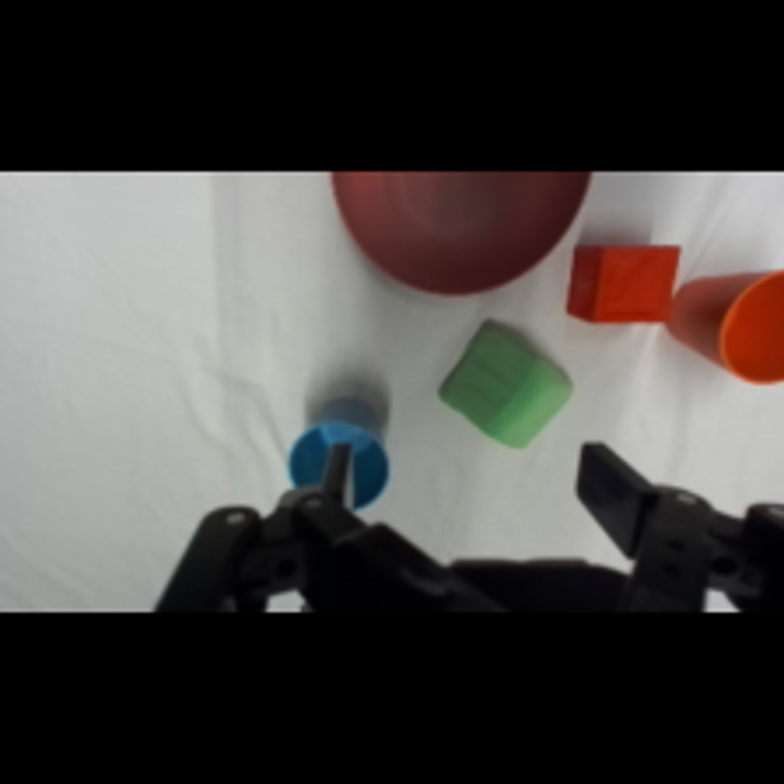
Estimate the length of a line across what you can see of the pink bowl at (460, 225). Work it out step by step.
Actual span ≈ 16.0 cm
Edges: (351, 232), (565, 232)
Span in pixels = 565 − 351 = 214 px
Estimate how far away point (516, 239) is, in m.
0.337
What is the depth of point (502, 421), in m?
0.363
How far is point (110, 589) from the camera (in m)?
0.486
